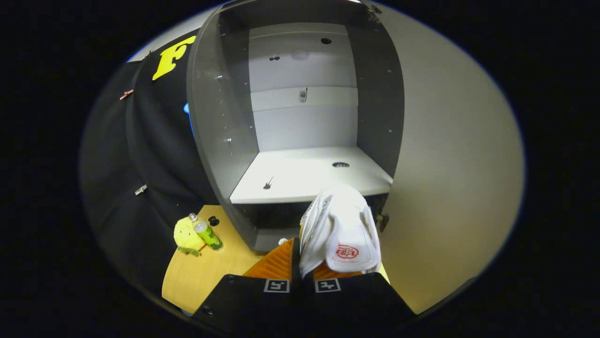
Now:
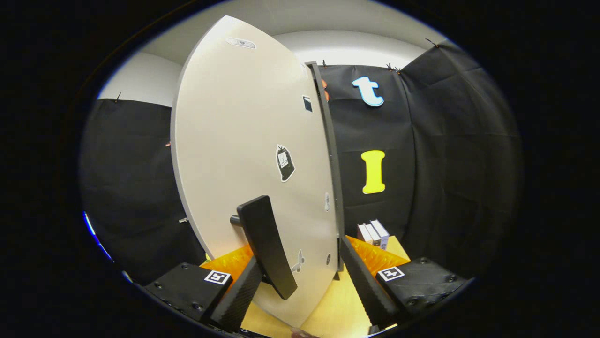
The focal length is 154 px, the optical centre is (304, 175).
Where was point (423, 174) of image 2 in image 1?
hidden
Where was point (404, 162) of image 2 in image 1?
hidden
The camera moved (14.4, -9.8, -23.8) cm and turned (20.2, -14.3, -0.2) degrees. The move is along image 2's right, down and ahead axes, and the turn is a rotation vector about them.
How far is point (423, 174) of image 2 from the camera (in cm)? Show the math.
In image 1: hidden, so can't triangulate
Depth ≈ 78.9 cm
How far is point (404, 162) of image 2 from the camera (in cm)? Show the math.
In image 1: hidden, so can't triangulate
Depth ≈ 84.9 cm
